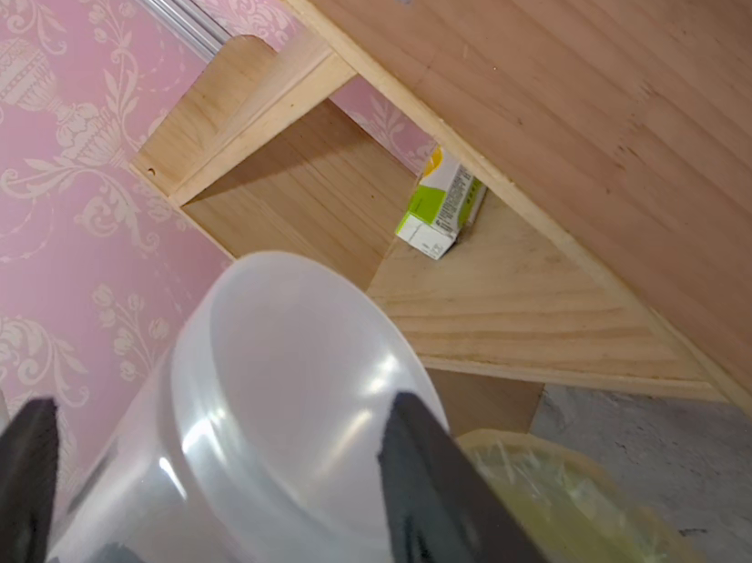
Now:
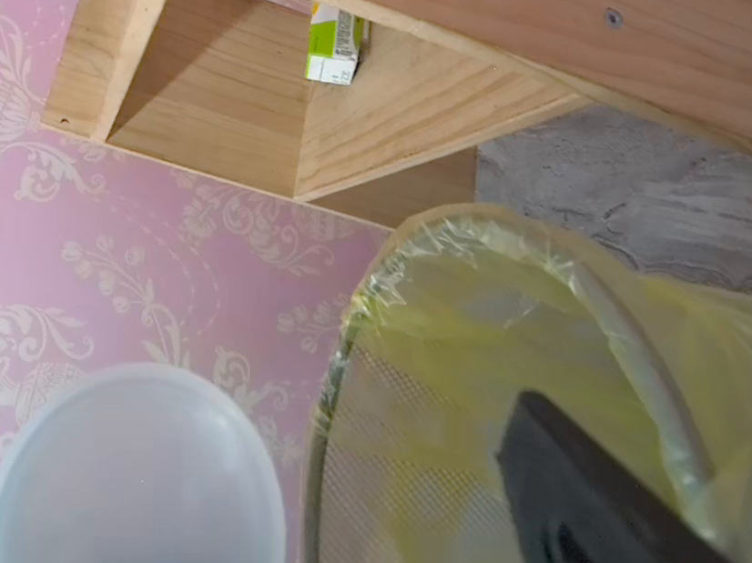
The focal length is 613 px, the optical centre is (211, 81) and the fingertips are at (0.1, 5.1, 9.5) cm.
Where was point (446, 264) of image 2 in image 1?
[512, 499]
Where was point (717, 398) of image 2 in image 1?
out of view
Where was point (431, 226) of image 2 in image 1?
[509, 451]
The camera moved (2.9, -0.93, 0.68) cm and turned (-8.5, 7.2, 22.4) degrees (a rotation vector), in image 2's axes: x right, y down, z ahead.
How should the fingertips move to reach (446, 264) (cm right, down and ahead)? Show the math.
Match in image 1: (512, 499)
Lens distortion: small, but non-square pixels can throw off triangulation
Estimated depth ≈ 28.9 cm
Right of the camera ≈ 11.1 cm
Down from the camera ≈ 8.0 cm
From the fingertips = (right, down, depth) - fingertips = (11.1, 8.0, 28.9) - (0.1, 5.1, 9.5) = (11.0, 2.9, 19.4) cm
Between the fingers? no
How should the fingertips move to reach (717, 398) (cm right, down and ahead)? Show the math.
Match in image 1: out of view, so can't triangulate
Estimated depth ≈ 17.0 cm
Right of the camera ≈ 14.0 cm
Down from the camera ≈ 8.2 cm
From the fingertips = (right, down, depth) - fingertips = (14.0, 8.2, 17.0) - (0.1, 5.1, 9.5) = (13.9, 3.1, 7.5) cm
Between the fingers? no
